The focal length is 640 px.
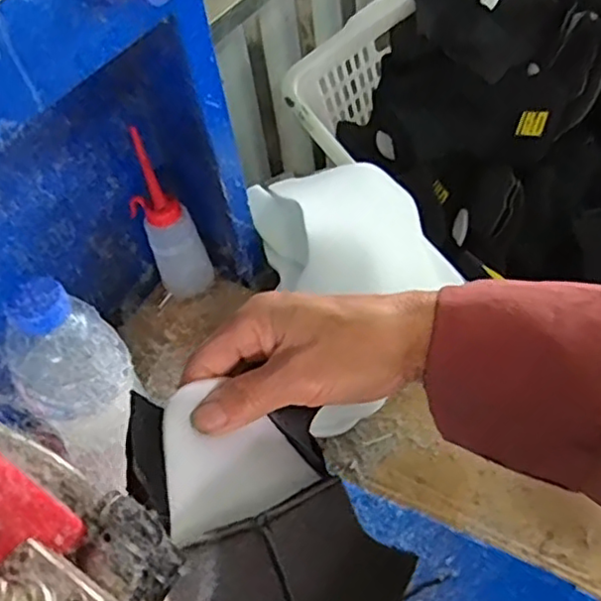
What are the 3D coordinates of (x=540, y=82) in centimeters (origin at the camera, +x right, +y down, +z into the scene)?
(26.6, -24.2, 70.3)

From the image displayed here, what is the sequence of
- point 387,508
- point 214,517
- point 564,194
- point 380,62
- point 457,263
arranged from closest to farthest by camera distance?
point 214,517 < point 387,508 < point 457,263 < point 564,194 < point 380,62

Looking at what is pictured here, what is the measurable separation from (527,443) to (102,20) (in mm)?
343

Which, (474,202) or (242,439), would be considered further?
(474,202)

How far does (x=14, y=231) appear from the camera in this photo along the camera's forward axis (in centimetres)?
52.7

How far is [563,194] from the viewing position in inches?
27.37

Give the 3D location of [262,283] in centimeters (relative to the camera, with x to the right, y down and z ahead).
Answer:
(-3.9, -1.8, 66.6)

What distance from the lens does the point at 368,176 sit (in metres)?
0.66

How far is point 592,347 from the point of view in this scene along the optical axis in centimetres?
30.7

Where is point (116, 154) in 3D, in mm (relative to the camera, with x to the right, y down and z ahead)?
(-168, -133, 586)

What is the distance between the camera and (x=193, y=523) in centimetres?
31.9

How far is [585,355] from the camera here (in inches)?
12.12

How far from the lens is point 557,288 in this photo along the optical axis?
0.33m

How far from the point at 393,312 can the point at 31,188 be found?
13.69 inches

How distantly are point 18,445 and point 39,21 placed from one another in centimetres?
23.9

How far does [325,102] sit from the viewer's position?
79.8 cm

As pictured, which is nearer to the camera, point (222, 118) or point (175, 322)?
point (222, 118)

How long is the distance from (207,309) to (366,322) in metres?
0.35

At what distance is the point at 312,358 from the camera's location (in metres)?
0.32

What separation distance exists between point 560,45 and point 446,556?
0.54 m

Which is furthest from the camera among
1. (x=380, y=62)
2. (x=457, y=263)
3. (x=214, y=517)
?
(x=380, y=62)

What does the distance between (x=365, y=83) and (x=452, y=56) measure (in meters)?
0.12

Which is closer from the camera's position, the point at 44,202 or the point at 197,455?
the point at 197,455
